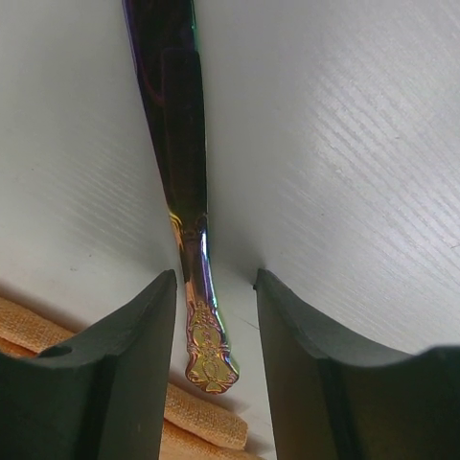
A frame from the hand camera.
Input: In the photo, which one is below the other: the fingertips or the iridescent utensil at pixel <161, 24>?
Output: The fingertips
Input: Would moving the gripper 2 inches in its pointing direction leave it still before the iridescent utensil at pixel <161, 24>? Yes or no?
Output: No
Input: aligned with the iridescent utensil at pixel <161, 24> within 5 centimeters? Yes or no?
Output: No
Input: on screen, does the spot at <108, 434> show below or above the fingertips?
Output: Below
